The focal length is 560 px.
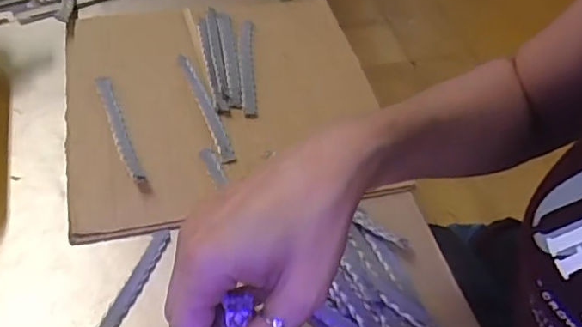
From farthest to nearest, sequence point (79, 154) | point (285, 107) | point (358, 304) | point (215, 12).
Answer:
point (215, 12) → point (285, 107) → point (79, 154) → point (358, 304)

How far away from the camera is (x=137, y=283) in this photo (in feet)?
1.335

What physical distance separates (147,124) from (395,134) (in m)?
0.272

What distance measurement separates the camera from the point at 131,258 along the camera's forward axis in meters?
0.419

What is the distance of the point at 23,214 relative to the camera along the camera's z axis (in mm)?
431

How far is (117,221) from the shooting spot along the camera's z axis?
432 millimetres

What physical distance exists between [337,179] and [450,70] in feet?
5.564

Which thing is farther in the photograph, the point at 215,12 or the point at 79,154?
the point at 215,12

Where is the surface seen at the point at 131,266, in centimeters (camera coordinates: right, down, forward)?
(-11.9, 7.6, 41.5)

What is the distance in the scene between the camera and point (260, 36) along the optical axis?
1.903ft

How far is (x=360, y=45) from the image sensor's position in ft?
5.611

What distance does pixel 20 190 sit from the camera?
0.440 metres

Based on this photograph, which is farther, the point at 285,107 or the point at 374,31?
the point at 374,31

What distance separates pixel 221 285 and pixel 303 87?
0.326 m

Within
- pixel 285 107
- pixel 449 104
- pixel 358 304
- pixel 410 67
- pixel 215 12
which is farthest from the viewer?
pixel 410 67

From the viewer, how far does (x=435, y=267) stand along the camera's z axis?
0.455 m

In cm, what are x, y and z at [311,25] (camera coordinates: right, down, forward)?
(2.2, -15.0, 60.2)

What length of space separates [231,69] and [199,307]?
0.321 m

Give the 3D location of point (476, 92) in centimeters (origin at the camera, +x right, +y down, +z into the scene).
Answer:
(11.5, -4.5, 36.2)

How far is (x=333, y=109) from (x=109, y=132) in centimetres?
20.8

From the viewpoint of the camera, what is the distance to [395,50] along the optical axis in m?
1.744

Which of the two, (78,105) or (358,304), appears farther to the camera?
(78,105)

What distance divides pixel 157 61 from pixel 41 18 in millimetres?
149
